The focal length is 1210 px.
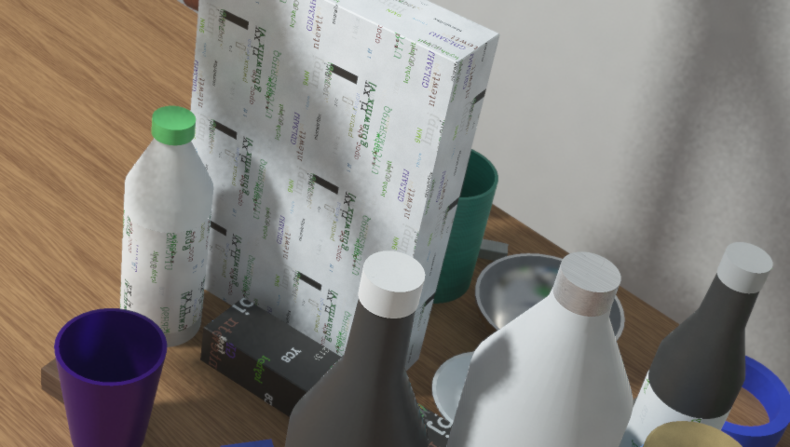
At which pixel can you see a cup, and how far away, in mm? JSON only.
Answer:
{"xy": [109, 359], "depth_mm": 852}

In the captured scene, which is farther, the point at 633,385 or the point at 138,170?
the point at 633,385

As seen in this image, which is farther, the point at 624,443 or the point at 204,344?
the point at 204,344

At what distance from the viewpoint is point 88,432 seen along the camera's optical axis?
0.82 m

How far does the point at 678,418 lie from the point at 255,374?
30.7cm

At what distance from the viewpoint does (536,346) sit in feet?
1.97

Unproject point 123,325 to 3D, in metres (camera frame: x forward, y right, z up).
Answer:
(0.838, -0.188, -0.070)

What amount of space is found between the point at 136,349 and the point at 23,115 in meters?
0.39

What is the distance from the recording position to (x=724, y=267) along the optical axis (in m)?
0.76

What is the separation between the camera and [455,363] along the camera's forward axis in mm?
946

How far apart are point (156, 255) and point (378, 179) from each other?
17.6 centimetres

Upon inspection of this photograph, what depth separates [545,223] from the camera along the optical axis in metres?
1.60

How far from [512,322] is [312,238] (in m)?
0.29

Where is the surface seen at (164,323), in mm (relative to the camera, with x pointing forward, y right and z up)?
(919, -175, -76)

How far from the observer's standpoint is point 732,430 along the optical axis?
0.93 metres

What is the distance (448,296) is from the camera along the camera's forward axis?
3.375 ft

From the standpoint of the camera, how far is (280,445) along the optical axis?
87.8 centimetres

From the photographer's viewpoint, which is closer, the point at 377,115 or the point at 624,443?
the point at 377,115
